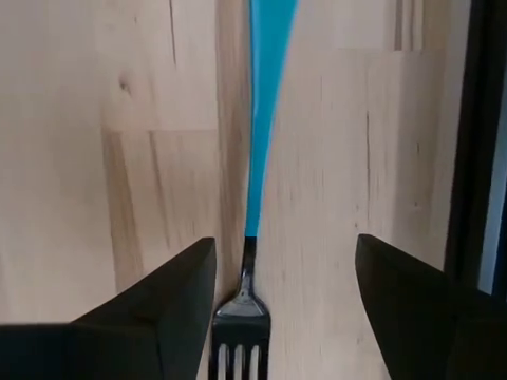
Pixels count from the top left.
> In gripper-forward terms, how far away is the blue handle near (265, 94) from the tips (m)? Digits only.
0.034
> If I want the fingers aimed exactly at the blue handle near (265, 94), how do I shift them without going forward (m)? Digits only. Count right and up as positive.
(-0.006, 0.045)
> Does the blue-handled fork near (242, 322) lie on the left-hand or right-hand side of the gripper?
left
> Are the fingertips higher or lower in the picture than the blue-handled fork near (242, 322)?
Higher
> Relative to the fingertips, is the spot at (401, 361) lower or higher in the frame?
Lower
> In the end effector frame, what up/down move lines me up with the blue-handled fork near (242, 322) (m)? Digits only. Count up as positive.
-0.044
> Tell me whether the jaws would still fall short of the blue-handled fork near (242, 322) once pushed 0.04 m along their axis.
No
